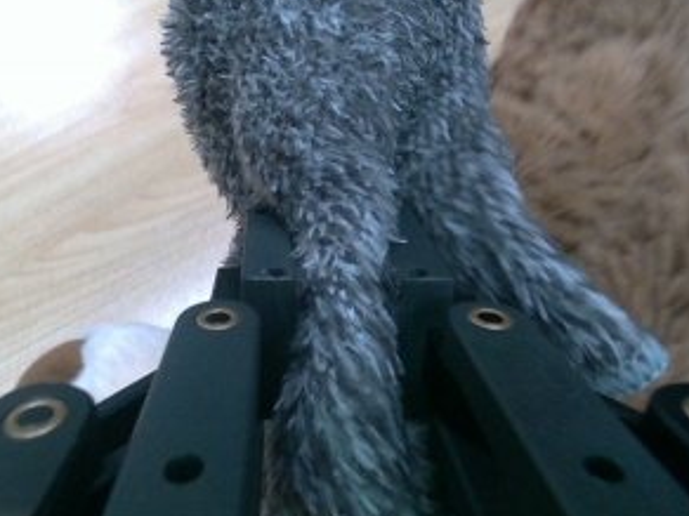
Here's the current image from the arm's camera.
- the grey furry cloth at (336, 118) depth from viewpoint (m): 0.100
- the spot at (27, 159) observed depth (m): 0.238
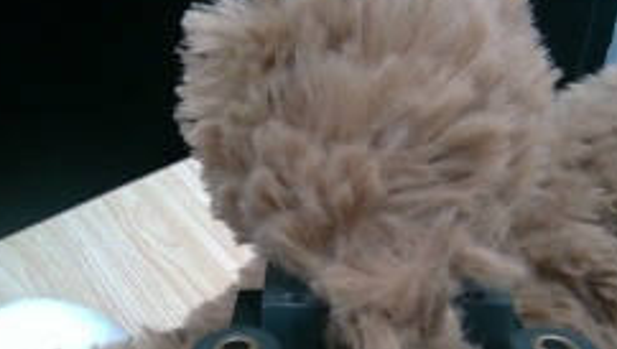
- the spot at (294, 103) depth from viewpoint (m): 0.086
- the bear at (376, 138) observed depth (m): 0.083
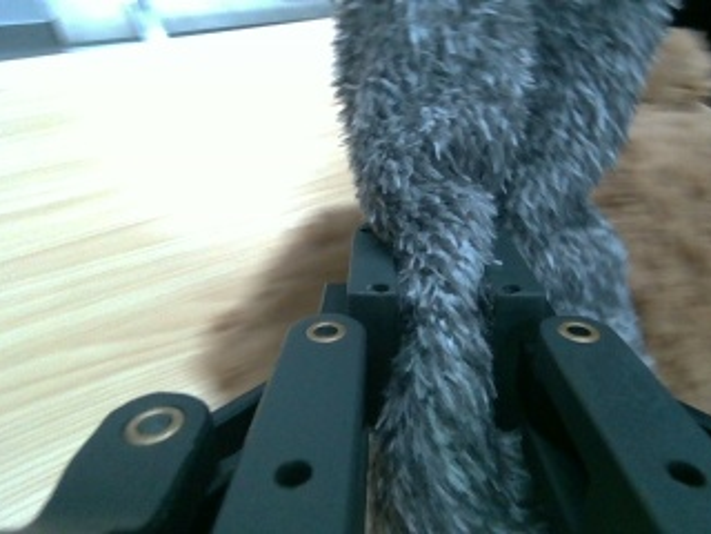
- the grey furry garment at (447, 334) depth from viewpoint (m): 0.081
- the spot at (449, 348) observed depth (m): 0.080
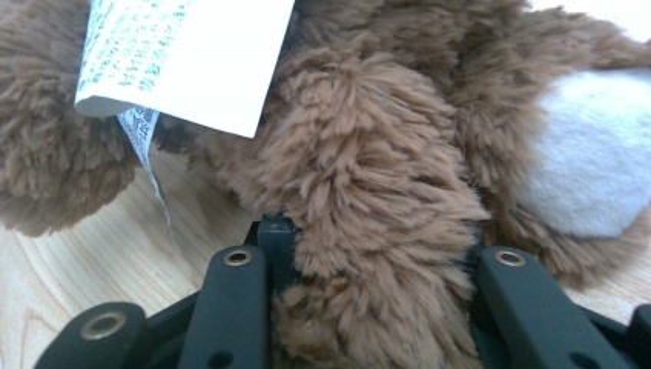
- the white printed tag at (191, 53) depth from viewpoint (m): 0.093
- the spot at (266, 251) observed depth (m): 0.076
